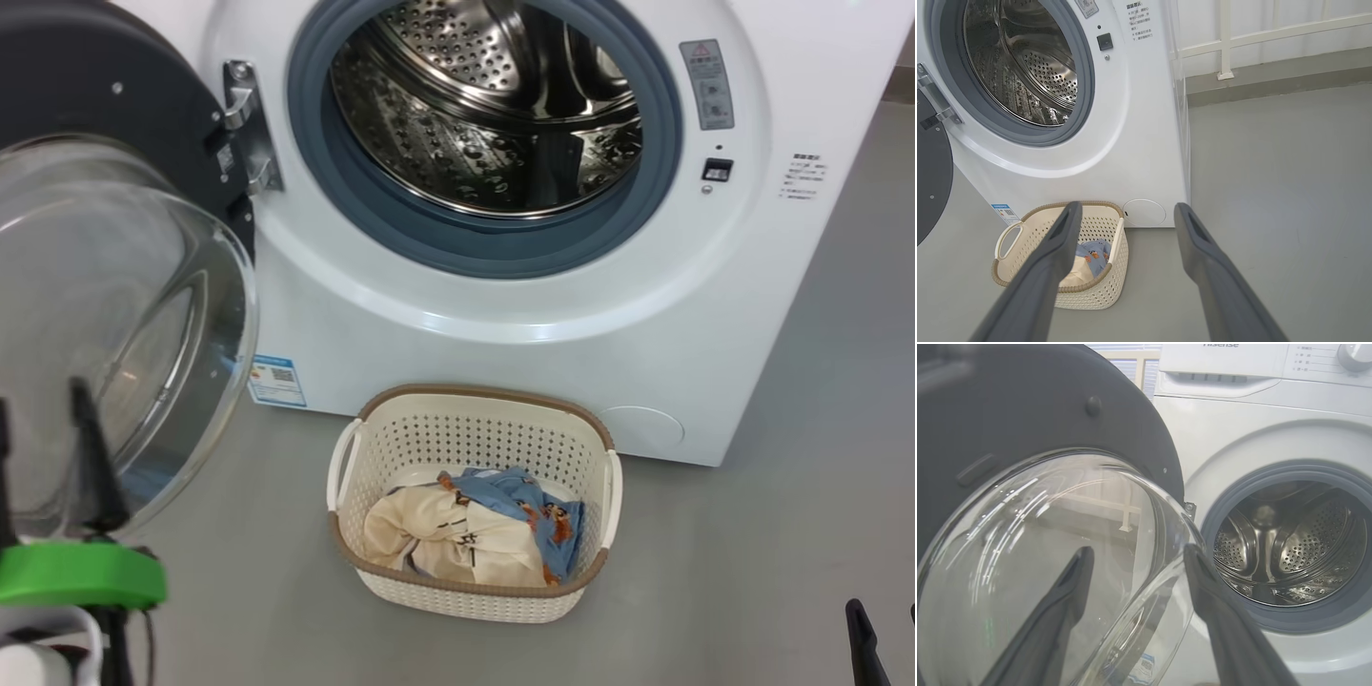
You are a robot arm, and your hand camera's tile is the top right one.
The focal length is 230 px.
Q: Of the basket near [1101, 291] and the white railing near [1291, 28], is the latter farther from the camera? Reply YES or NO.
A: YES
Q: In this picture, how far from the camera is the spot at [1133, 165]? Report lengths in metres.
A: 0.468
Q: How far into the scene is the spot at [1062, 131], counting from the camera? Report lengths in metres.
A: 0.462
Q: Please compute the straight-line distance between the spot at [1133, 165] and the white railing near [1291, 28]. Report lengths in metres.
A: 0.971
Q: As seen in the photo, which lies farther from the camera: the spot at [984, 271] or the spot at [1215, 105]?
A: spot at [1215, 105]
